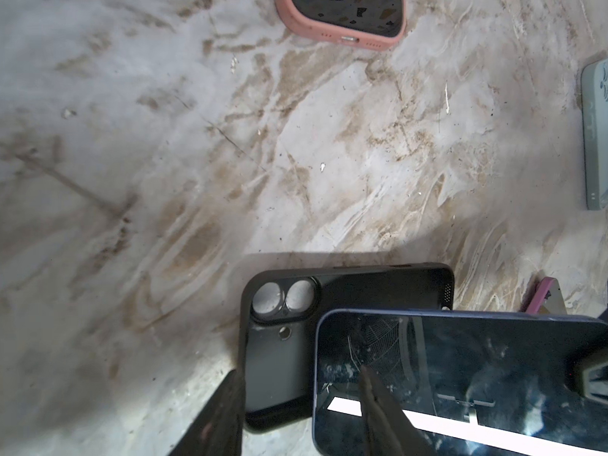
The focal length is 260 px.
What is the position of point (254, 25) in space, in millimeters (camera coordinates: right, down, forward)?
(-22, -85, 119)

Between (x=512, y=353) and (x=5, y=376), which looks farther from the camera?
(x=512, y=353)

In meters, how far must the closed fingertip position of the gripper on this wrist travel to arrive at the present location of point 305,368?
0.049

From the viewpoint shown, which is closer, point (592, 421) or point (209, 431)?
point (209, 431)

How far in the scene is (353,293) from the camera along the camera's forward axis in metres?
0.147

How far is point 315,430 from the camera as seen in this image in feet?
0.419

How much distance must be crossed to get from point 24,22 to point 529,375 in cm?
23.7

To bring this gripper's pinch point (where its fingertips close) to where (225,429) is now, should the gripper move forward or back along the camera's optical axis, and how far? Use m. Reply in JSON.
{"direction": "back", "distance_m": 0.023}

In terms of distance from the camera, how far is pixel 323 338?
0.439ft

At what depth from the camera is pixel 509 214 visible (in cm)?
22.5

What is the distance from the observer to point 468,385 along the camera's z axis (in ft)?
0.387

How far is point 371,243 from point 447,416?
0.087 meters

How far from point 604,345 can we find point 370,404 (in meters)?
0.132

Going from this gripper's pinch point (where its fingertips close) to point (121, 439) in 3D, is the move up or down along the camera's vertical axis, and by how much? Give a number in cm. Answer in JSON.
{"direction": "down", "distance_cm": 2.6}

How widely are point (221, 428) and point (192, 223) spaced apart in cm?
7.3

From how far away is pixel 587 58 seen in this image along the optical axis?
27.4cm

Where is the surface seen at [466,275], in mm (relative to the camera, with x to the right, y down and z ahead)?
(128, 36, 201)

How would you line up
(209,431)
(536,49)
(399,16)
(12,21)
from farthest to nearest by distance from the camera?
(536,49) → (399,16) → (12,21) → (209,431)

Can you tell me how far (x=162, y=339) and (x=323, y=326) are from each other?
0.250ft

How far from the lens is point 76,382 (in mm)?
94

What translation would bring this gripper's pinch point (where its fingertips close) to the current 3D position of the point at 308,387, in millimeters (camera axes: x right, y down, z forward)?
(3, 28, 47)

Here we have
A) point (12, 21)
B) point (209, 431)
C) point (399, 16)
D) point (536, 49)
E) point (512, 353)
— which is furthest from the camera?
point (536, 49)

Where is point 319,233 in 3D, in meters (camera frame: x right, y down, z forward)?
(0.008, 0.003, 0.139)

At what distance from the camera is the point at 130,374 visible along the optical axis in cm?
10.2

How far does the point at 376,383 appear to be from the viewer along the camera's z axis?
8.1 centimetres

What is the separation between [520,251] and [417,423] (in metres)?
0.201

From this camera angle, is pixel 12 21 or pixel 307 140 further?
pixel 307 140
